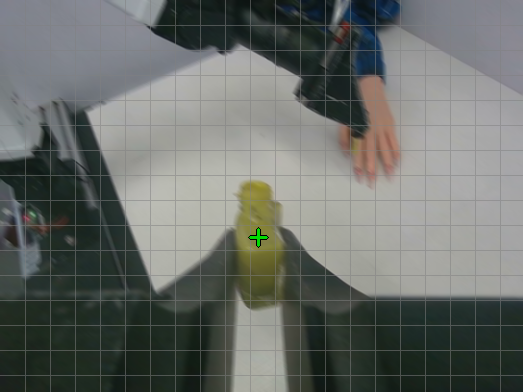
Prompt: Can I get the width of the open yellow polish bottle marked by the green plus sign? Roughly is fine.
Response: 2 cm

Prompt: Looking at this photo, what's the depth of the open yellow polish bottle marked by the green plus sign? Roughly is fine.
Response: 12 cm

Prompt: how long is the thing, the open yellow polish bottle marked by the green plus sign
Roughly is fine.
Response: 5 cm

